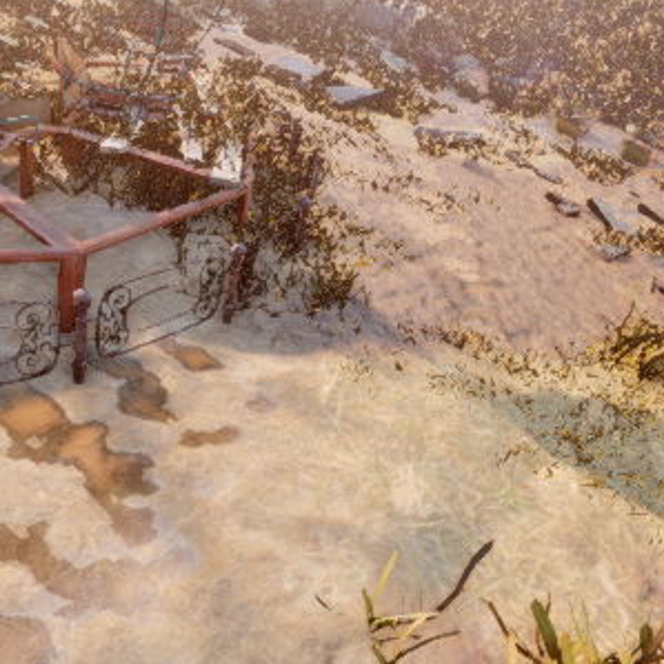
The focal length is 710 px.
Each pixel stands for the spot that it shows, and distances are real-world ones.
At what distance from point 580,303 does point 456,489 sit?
6151 millimetres

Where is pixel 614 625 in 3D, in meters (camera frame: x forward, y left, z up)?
(5.44, -2.23, -2.33)

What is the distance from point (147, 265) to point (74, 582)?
4.59 meters

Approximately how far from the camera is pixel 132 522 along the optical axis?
17.9 ft

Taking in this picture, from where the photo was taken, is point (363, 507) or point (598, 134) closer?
point (363, 507)

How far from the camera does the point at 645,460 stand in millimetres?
7485

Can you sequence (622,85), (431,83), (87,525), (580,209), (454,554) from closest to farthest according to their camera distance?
(87,525), (454,554), (580,209), (431,83), (622,85)

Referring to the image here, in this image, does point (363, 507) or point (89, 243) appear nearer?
point (363, 507)

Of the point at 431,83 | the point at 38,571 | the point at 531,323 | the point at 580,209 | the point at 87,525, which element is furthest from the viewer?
the point at 431,83

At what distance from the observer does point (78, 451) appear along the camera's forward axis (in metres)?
5.96

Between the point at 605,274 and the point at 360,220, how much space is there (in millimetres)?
4876

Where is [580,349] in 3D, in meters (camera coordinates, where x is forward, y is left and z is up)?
(9.68, -3.43, -0.26)

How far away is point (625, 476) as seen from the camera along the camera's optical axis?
282 inches

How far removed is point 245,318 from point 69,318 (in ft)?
6.45

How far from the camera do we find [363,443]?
22.1 ft

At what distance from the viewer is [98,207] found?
9.48 metres

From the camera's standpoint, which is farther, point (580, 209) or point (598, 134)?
point (598, 134)

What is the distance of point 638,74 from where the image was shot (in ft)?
88.2

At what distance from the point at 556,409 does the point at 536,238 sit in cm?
590

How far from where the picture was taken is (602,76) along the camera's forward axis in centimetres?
2817

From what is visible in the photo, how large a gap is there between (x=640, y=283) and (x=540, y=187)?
4.72 metres

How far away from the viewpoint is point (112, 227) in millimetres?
9195

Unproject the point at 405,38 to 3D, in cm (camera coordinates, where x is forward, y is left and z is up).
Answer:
(3127, -321, 1260)
